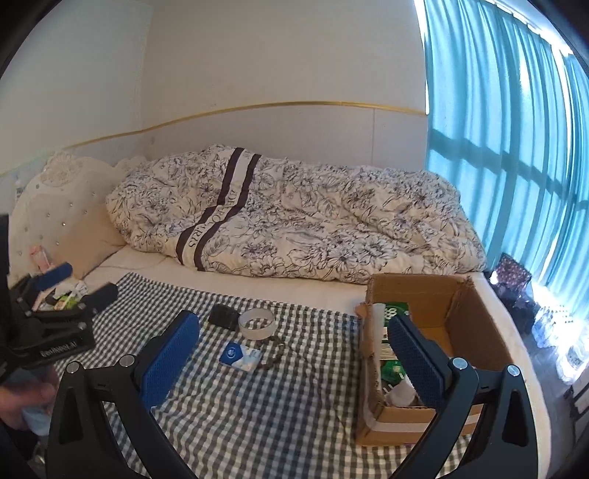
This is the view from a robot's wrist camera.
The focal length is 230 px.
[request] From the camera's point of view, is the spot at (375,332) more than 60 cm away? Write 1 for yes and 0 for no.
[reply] 0
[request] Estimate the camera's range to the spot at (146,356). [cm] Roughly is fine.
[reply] 7
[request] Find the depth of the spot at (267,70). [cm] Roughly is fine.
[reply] 107
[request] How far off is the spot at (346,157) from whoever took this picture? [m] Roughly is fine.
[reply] 1.22
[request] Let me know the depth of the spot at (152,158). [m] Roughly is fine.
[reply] 1.48
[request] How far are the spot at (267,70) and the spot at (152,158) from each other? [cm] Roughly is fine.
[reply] 112
